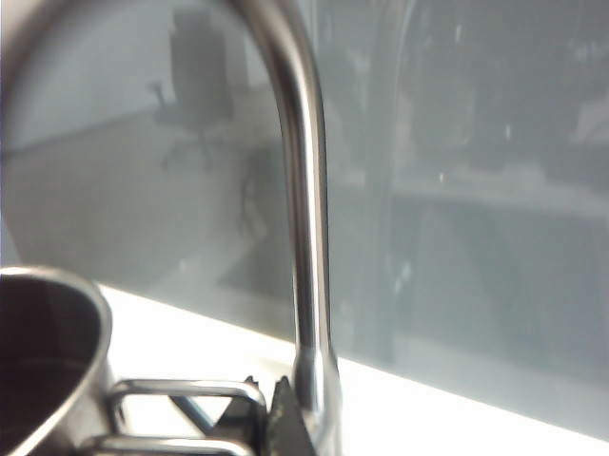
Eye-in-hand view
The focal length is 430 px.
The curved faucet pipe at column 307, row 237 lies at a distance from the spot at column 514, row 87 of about 145 mm.
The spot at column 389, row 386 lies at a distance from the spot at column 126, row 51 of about 358 mm.
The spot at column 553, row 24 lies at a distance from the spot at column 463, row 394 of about 283 mm.
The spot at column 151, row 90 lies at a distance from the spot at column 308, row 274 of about 212 mm.
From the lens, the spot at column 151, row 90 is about 359 mm away.
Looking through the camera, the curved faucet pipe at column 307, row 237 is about 259 mm away.
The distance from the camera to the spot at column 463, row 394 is 364 mm.
